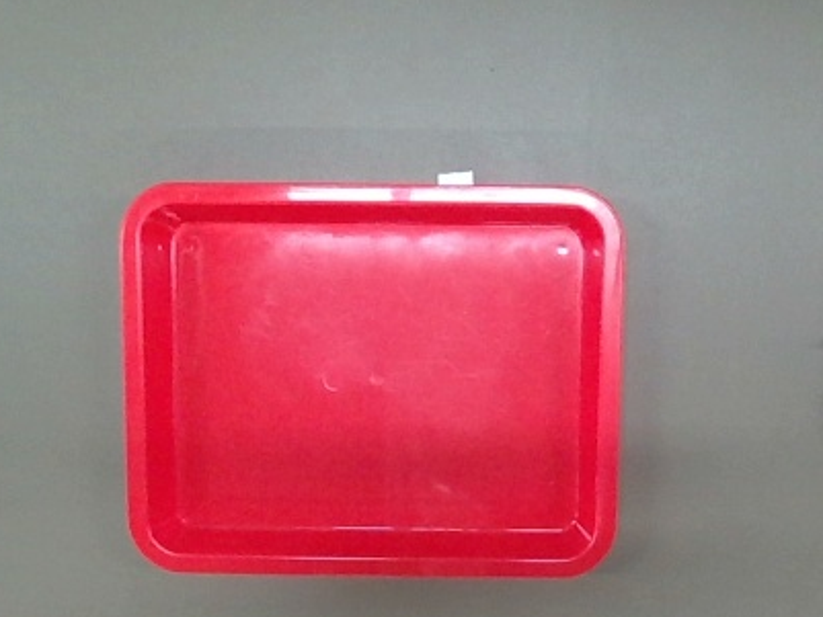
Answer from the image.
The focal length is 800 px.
the red tray near (372, 404) - width = 33 cm.
the red tray near (372, 404) camera range = 56 cm.
